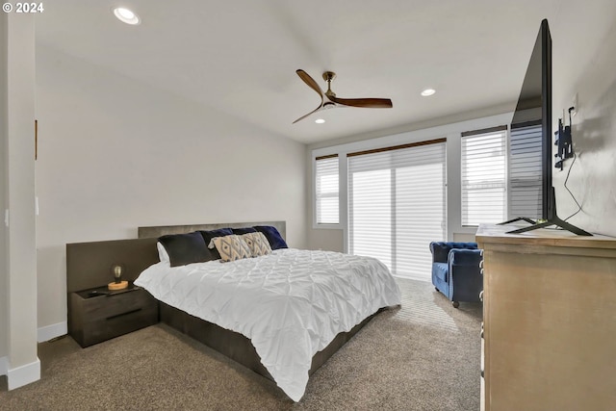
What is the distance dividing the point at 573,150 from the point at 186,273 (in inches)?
118

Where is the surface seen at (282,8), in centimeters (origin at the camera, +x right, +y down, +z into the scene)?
(-19, -146, 197)

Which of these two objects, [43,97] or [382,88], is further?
[382,88]

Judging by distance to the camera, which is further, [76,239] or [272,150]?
[272,150]

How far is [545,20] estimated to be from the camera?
1.11 m

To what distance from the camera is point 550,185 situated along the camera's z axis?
1.14 meters

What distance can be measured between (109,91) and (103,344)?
2.54m

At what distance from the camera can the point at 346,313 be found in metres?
2.19

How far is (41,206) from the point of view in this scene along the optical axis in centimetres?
243

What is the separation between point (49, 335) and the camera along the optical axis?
2.47 metres

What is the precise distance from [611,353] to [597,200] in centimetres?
73

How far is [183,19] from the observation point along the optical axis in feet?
6.88

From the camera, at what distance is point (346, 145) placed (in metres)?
5.21

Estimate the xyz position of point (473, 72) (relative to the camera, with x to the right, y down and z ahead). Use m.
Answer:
(1.78, -1.43, 2.88)

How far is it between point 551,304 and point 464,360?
1.45m

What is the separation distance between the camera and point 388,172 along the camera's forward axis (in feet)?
15.7

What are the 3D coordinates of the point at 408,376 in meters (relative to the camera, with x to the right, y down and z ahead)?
(0.71, 1.20, 1.87)

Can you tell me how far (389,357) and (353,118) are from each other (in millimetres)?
3372

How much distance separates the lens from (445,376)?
6.10 feet

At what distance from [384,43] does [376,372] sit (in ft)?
8.84

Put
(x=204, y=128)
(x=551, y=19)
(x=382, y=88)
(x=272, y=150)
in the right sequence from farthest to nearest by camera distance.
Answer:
(x=272, y=150) > (x=204, y=128) > (x=382, y=88) > (x=551, y=19)

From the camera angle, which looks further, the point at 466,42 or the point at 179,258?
the point at 179,258

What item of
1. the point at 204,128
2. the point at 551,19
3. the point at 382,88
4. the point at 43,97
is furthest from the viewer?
the point at 204,128
